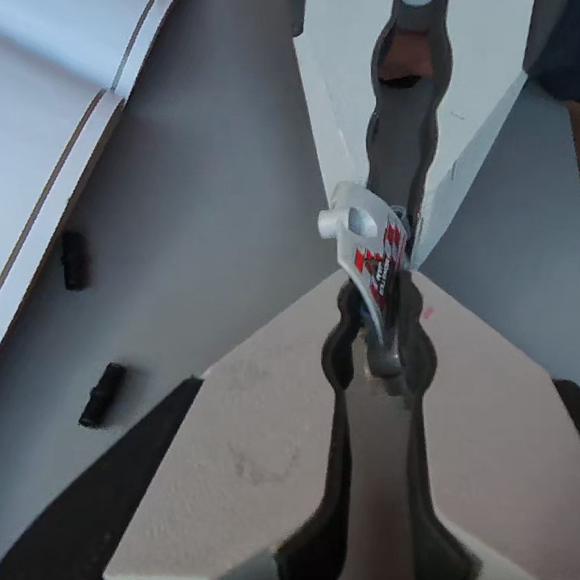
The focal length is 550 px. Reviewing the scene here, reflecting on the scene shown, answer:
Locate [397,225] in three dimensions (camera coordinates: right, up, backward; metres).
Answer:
(0.029, 0.017, -0.143)

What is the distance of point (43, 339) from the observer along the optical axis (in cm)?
14.7

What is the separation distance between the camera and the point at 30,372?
0.143 meters

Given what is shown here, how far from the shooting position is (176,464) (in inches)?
3.21

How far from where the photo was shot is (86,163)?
156mm

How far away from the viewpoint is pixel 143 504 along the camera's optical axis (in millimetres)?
76

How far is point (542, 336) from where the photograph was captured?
232mm

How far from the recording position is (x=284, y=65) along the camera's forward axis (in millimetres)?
237

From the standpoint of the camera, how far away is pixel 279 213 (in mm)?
199

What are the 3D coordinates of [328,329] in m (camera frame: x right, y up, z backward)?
(0.008, -0.008, -0.107)

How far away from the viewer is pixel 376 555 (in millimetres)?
154

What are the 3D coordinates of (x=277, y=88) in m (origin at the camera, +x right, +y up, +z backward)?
(-0.002, 0.079, -0.228)
